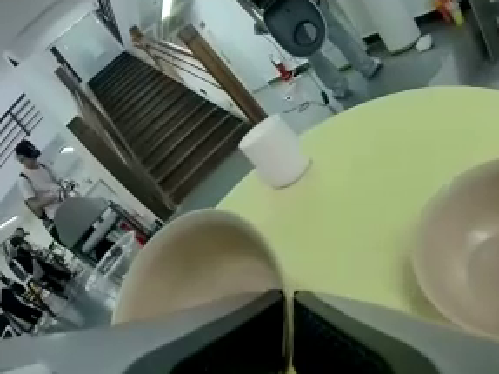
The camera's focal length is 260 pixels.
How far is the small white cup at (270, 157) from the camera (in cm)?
40.5
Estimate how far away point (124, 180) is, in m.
2.221
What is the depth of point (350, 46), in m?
1.750
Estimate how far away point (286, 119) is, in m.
2.430
